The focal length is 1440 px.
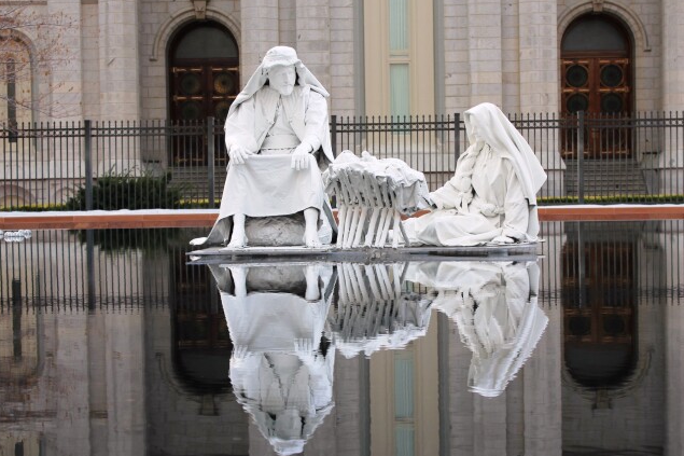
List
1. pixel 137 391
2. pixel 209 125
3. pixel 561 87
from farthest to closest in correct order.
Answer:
pixel 561 87
pixel 209 125
pixel 137 391

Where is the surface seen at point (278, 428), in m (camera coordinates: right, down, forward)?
(-0.27, 0.86, 6.15)

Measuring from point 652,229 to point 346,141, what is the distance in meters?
12.3

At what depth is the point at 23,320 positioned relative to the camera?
10.6 metres

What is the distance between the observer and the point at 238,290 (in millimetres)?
12319

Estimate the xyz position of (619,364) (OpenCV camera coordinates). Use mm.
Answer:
(1532, 754, 7902)

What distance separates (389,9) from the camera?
1407 inches

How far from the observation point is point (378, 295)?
11.6 m

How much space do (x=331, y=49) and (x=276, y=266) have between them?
827 inches

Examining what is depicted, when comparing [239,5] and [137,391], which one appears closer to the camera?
[137,391]

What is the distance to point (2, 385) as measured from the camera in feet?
24.5

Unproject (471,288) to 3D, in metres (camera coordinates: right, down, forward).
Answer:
(1.10, 0.51, 12.16)

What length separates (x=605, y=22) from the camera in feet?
132

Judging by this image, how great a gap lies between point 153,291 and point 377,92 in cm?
2334

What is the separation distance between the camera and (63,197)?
35.2 m

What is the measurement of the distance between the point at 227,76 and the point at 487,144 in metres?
24.5

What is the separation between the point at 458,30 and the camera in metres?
35.6

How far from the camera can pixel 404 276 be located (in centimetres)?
1363

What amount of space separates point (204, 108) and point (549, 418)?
1359 inches

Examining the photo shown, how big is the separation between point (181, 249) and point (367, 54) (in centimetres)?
1727

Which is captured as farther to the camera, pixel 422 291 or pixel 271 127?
pixel 271 127

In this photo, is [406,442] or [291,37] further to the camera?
[291,37]

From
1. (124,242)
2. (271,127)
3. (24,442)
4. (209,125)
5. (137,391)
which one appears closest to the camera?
(24,442)
